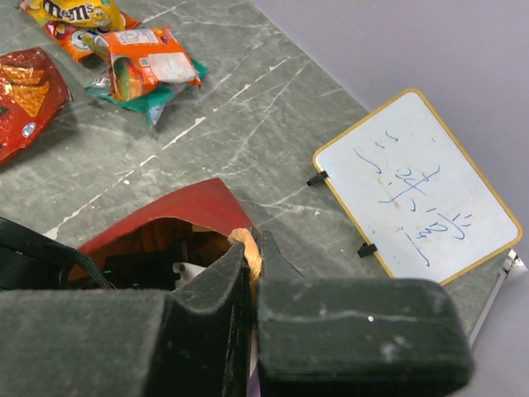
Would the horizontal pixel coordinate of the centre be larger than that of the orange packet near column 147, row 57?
Yes.
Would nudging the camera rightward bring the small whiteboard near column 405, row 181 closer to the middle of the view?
Yes.
